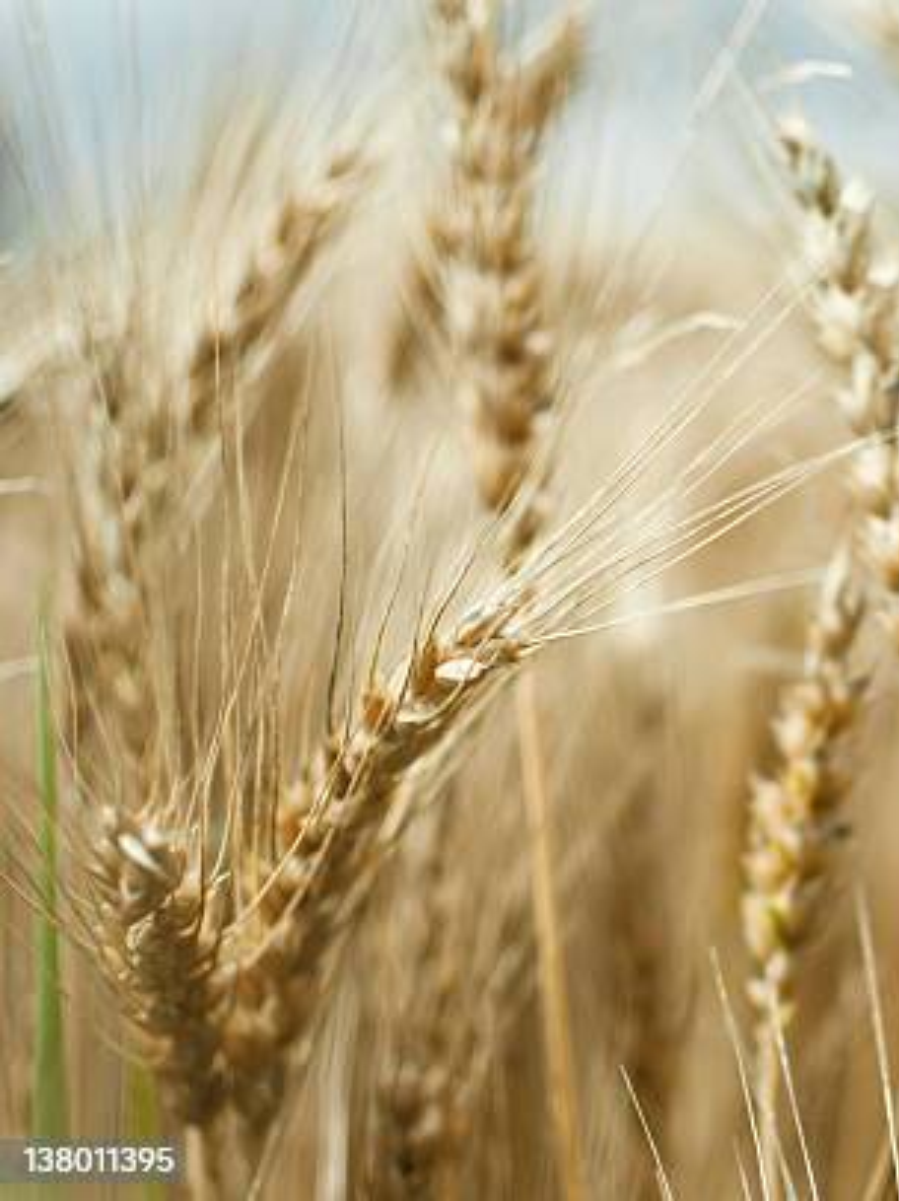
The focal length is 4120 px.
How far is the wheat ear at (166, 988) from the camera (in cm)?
53.2
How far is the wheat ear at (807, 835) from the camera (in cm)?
57.5
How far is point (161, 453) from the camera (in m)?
0.561
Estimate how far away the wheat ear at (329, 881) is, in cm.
53.7
